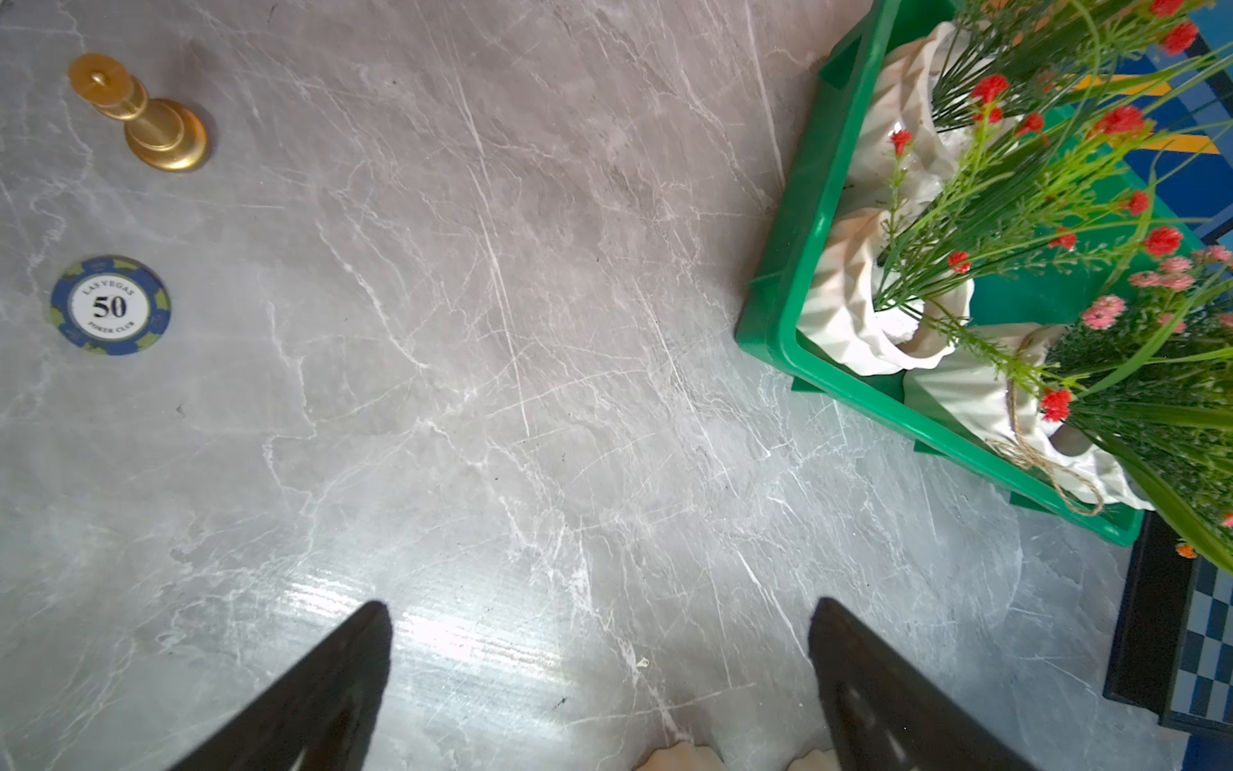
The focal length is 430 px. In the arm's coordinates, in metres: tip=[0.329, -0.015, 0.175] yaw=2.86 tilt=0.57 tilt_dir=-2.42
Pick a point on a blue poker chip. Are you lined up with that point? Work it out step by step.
Blue poker chip: at (109, 295)
Going straight down, the gripper lands at: (512, 475)
Gap right in the image: about -0.175 m
Gap up in the image: about 0.087 m
Image right, in the arm's axes = (cos(yaw), sin(yaw)) = (cos(2.86), sin(2.86)) = (-0.961, 0.278)
Image up, in the arm's axes = (-sin(yaw), cos(yaw)) = (-0.278, -0.961)
Move = gap right * image right + gap up * image up = -0.175 * (-0.961, 0.278) + 0.087 * (-0.278, -0.961) = (0.144, -0.132) m
Goal = tip + move = (0.329, -0.015) + (0.144, -0.132) = (0.473, -0.147) m
Distance to move = sqrt(0.144^2 + (-0.132)^2) = 0.195 m
Lined up (within 0.02 m)? 0.195 >= 0.02, so no
